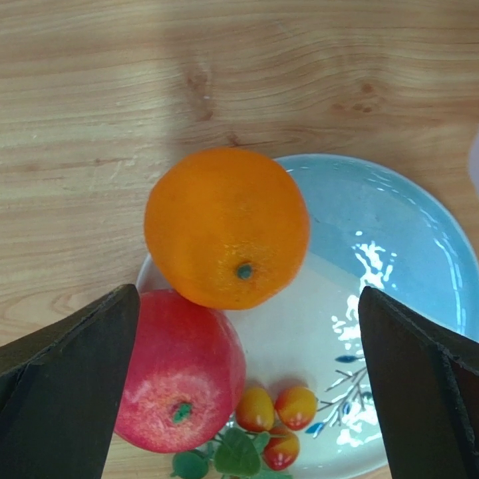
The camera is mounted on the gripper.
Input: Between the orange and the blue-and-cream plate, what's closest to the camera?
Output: The orange
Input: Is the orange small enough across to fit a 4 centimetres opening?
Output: No
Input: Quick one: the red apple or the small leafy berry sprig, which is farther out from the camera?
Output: The small leafy berry sprig
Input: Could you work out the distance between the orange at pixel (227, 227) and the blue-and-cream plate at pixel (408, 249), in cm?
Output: 12.8 centimetres
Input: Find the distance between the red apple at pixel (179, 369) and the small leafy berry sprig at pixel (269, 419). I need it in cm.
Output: 8.9 centimetres
